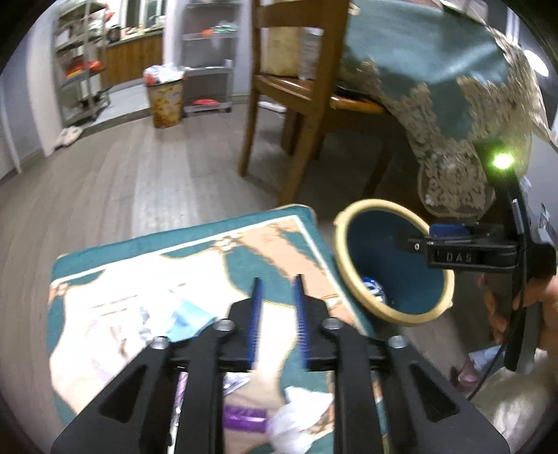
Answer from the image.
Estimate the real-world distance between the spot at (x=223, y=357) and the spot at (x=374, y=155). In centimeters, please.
133.1 cm.
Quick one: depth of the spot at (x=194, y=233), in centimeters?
33.0 cm.
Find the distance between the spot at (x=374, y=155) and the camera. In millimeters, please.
1149 mm.
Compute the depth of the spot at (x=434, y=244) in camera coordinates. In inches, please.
5.1 in.
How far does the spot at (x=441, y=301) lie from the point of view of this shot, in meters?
0.276 m.
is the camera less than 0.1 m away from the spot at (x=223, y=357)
Yes.
